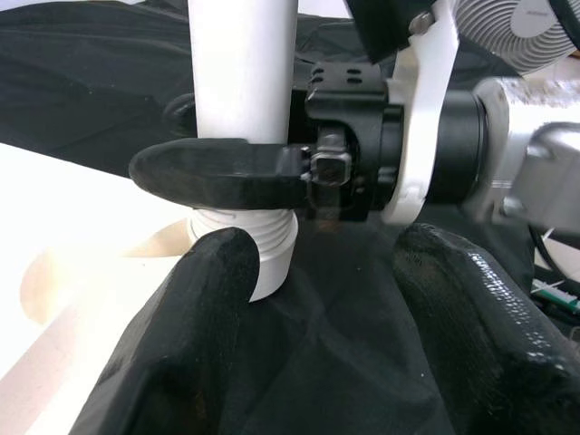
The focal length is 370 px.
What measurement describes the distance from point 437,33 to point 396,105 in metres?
0.025

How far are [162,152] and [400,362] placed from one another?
143 mm

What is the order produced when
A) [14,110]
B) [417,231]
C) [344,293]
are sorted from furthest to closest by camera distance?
[14,110] > [344,293] > [417,231]

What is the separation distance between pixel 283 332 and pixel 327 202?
91 millimetres

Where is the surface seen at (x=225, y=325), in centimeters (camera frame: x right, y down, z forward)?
(-1.3, 2.1, 7.1)

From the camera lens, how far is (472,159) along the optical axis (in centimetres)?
12.6

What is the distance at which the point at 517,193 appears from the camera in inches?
4.99

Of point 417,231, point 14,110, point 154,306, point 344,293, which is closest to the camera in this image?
point 154,306

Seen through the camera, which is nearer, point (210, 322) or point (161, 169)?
point (210, 322)

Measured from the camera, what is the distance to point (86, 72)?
0.390 metres

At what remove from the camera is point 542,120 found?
11.6cm

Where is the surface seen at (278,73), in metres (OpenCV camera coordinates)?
(-0.005, -0.046, 0.118)

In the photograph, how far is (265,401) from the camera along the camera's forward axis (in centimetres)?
16.0

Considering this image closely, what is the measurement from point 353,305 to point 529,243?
156 mm

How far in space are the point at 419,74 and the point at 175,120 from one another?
100 millimetres

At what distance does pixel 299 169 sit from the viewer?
0.385ft

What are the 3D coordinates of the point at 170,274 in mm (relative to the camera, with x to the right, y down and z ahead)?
(-25, 12, 76)

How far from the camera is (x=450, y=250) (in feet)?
0.245

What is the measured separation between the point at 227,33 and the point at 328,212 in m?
0.063

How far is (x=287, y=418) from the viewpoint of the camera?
156mm

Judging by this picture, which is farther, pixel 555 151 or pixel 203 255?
pixel 555 151

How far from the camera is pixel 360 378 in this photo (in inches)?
6.66

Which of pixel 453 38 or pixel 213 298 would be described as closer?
pixel 213 298
